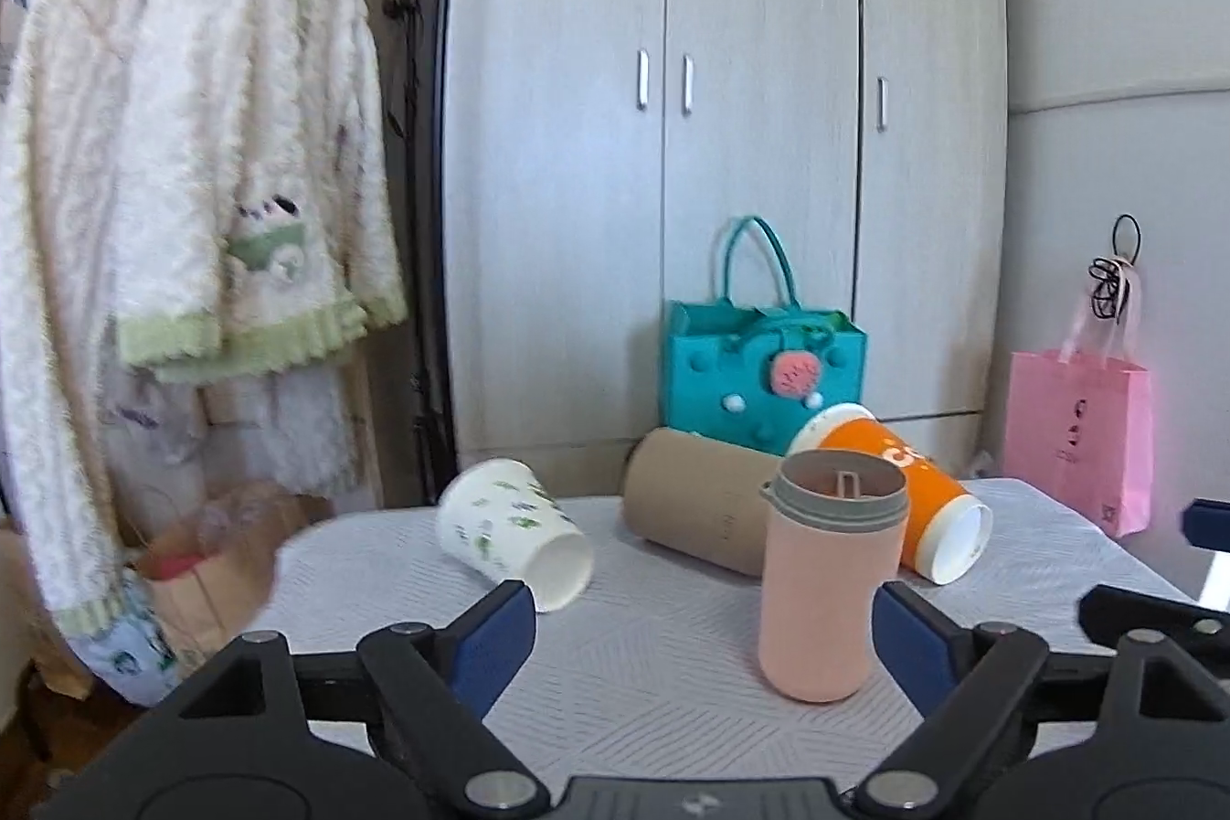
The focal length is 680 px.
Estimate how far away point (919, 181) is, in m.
1.147
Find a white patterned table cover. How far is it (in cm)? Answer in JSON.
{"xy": [640, 678], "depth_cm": 32.3}
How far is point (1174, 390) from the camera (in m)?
0.843
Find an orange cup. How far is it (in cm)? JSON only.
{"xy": [949, 526], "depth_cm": 38.9}
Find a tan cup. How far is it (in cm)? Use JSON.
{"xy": [690, 493], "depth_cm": 40.7}
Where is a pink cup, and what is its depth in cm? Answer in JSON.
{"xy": [837, 505], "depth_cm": 26.8}
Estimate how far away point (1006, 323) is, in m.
1.282
